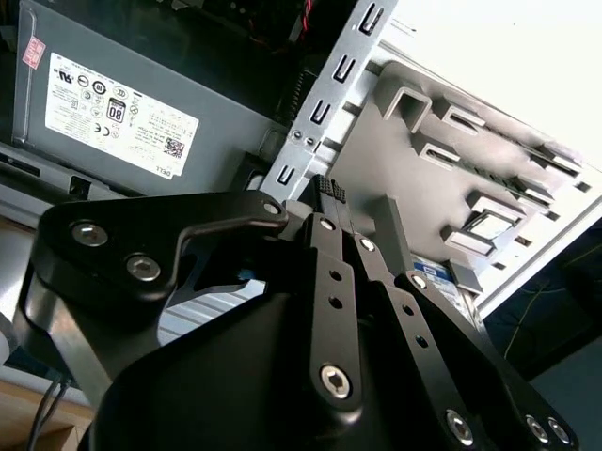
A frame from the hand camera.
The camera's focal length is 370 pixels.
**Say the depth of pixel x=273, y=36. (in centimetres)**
approximately 29.5 centimetres

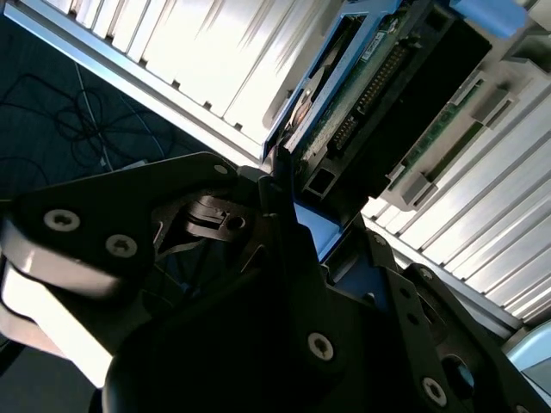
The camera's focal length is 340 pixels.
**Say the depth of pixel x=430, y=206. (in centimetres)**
approximately 41.1 centimetres

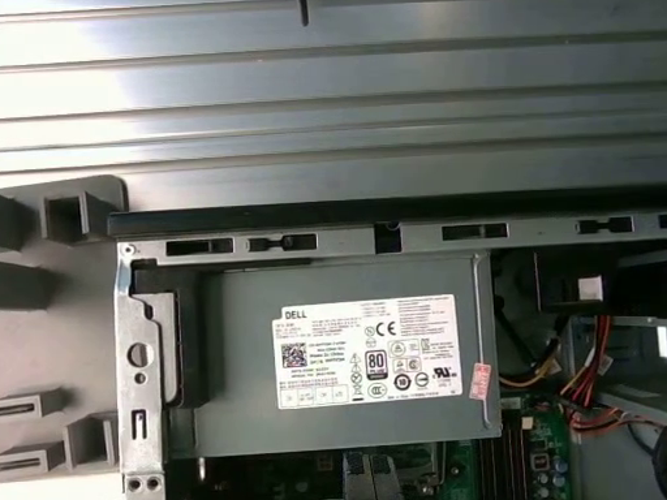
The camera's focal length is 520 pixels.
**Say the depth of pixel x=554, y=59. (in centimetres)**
approximately 39.3 centimetres

